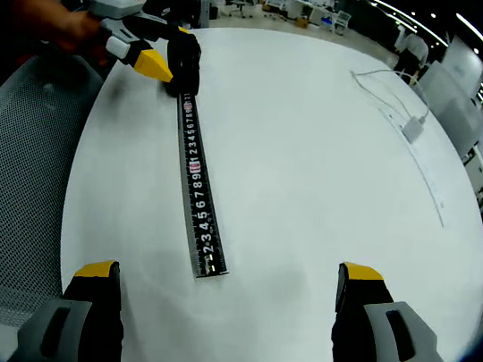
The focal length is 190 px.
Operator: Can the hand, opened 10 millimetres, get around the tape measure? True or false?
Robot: false
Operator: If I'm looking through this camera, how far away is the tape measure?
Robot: Estimated at 135 millimetres.
